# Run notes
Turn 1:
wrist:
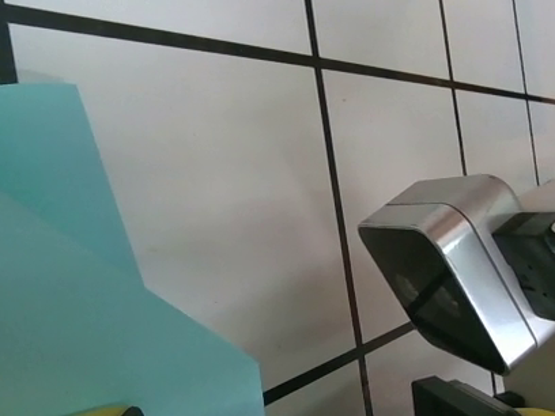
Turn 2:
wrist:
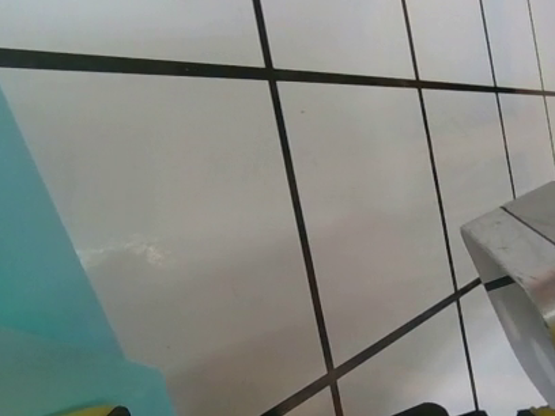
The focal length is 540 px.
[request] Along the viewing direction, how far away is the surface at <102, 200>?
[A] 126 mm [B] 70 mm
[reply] [A] 126 mm
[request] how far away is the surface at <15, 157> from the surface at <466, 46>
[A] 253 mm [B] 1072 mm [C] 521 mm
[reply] [A] 253 mm
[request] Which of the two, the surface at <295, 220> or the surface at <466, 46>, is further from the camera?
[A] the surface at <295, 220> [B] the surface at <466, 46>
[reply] [B] the surface at <466, 46>
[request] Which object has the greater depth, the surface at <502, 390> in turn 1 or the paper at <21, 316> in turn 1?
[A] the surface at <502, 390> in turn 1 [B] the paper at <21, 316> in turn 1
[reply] [A] the surface at <502, 390> in turn 1
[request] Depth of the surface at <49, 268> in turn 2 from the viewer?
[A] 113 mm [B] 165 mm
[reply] [A] 113 mm
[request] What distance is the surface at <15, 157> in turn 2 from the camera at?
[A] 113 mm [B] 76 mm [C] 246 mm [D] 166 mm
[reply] [A] 113 mm
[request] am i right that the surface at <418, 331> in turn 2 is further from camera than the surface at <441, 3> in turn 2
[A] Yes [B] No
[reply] [B] No
